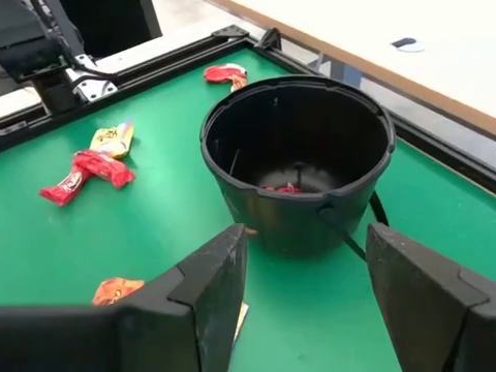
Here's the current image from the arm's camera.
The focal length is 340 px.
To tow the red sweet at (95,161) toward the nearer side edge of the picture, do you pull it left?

Yes.

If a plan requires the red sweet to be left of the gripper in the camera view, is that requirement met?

Yes.

